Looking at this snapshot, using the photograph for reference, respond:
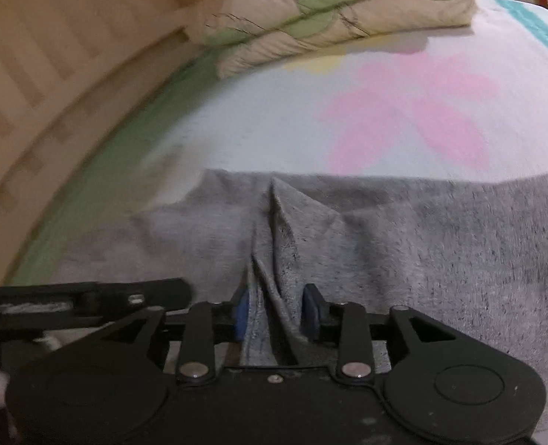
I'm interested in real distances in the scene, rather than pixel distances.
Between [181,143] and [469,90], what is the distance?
0.477 meters

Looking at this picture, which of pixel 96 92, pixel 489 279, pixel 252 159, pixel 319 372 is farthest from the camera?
pixel 96 92

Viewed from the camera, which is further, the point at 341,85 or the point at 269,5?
the point at 269,5

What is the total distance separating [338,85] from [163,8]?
2.989 feet

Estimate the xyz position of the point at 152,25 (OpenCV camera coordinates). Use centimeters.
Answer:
(-44.0, -71.7, 74.5)

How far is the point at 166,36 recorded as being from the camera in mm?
809

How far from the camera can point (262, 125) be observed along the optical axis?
1.275ft

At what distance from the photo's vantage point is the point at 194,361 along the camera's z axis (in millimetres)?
57

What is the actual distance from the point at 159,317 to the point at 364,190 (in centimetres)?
17.9

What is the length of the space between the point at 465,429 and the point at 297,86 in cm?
48.4

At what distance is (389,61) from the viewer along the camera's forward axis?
0.376 m

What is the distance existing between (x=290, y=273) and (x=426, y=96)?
0.286 meters

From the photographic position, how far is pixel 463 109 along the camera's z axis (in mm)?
243

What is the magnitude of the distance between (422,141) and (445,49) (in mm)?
290

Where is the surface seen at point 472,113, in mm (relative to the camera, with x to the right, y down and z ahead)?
(220, -123, 233)

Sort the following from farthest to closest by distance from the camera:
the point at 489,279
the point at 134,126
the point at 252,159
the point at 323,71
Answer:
the point at 134,126, the point at 323,71, the point at 252,159, the point at 489,279

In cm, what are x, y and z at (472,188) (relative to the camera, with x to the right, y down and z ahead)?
(15.2, -2.7, 17.1)

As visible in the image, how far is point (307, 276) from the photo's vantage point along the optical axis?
165 mm

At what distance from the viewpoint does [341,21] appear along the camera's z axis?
17.91 inches

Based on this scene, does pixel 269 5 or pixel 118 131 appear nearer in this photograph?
pixel 269 5

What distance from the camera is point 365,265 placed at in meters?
0.164

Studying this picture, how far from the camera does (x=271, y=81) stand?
49.9 cm

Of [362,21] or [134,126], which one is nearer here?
[362,21]
